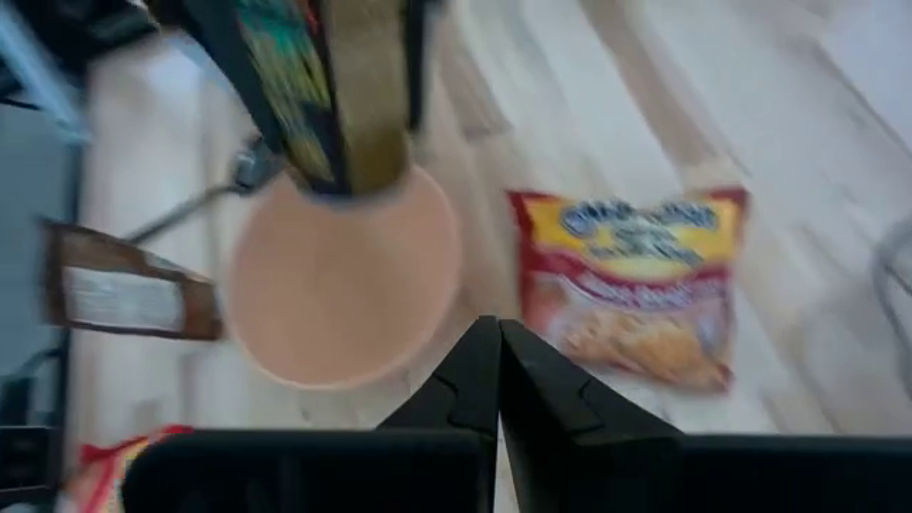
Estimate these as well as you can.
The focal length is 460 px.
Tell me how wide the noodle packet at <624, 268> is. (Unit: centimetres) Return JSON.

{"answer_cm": 11.6}

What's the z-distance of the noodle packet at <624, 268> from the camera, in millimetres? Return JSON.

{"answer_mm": 248}

